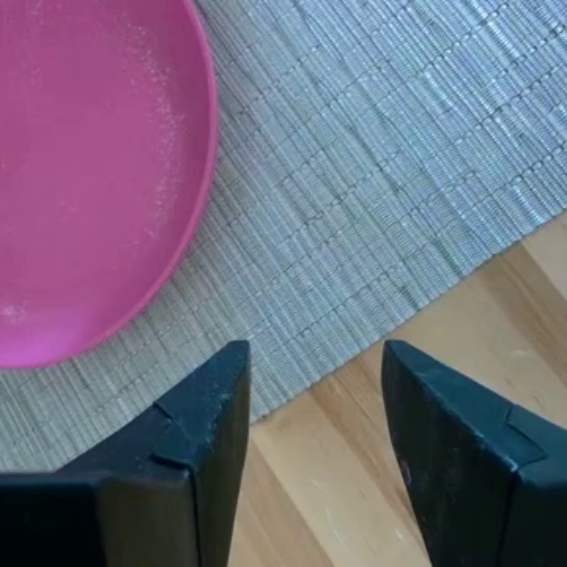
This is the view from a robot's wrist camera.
alignment offset from the gripper's centerline to the placemat at 471,189 = 6.0 centimeters right and 2.1 centimeters up
alignment offset from the gripper's centerline to the plate at 22,175 = 13.0 centimeters left and 1.9 centimeters up
end effector approach offset of the placemat at 471,189 = 9.3 centimeters
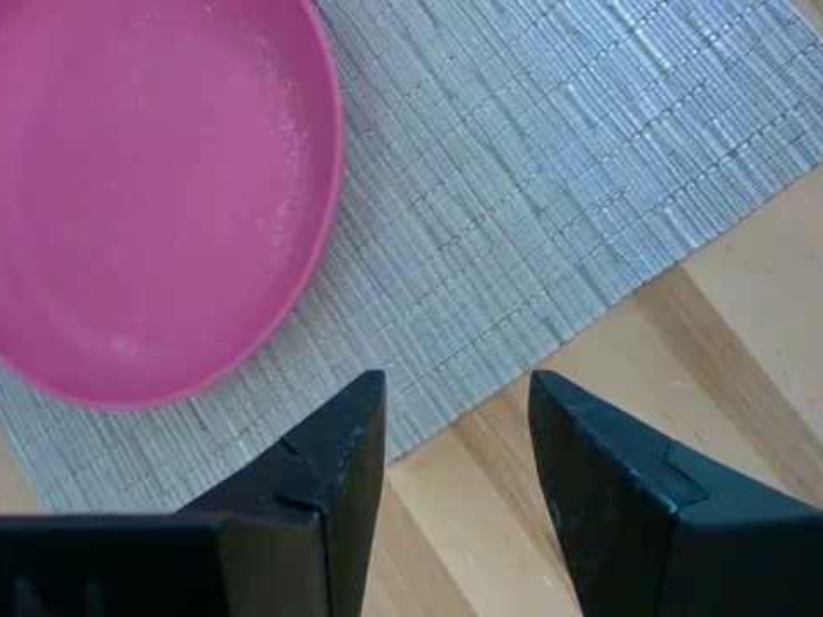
alignment offset from the gripper's centerline to the plate at 129,189 = 13.4 centimeters left and 1.9 centimeters up
end effector approach offset of the plate at 129,189 = 14.5 centimeters
